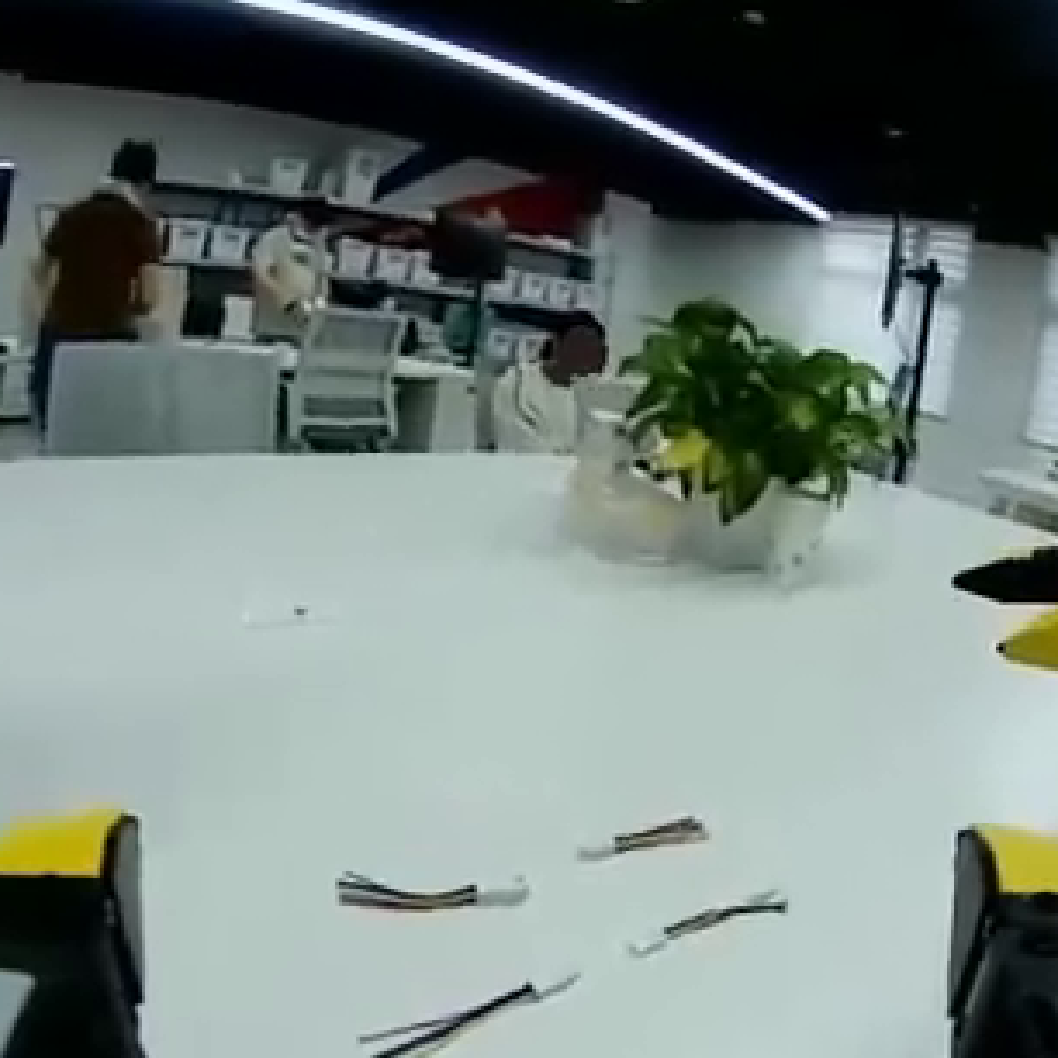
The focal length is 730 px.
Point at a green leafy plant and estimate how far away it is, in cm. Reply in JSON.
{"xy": [734, 409], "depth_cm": 85.2}
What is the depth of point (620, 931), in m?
0.30
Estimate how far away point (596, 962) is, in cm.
27.8
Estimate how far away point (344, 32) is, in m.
3.95
